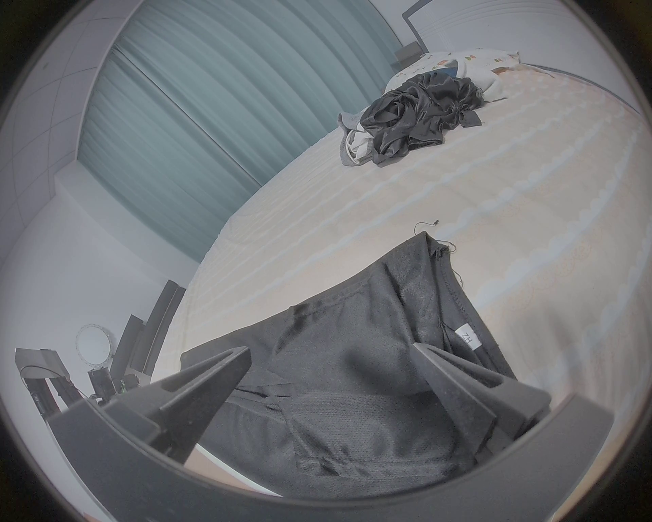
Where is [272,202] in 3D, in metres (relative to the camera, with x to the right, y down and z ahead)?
(-0.221, -0.248, 0.690)

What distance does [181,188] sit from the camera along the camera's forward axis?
148.9cm

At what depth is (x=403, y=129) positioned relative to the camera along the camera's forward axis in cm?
27.3

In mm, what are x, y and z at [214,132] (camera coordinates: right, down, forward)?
(-998, -1155, 1186)

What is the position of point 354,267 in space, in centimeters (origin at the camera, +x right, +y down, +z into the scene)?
(3.5, 0.7, 21.6)

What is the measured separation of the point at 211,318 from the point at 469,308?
1.741 feet

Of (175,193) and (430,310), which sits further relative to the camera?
(175,193)

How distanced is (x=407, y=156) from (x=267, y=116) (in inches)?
57.97

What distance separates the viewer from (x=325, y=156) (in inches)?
24.62

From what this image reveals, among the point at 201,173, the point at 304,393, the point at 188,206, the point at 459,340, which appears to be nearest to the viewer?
the point at 459,340

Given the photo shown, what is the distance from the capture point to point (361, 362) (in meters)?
0.139

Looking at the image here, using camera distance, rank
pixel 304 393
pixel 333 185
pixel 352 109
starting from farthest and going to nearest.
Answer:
pixel 352 109, pixel 333 185, pixel 304 393

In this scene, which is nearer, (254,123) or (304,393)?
(304,393)

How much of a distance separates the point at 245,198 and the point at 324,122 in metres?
1.062

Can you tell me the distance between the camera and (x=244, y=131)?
1222 millimetres

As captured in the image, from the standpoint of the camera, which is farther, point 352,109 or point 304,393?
point 352,109

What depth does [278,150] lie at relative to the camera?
4.493 feet

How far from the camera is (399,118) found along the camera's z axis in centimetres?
28.5

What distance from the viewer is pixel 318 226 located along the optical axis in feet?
1.075

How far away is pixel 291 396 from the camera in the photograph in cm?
15.0

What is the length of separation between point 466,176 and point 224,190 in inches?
77.92

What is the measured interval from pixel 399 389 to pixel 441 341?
0.152 feet

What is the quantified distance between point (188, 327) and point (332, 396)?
0.653 meters
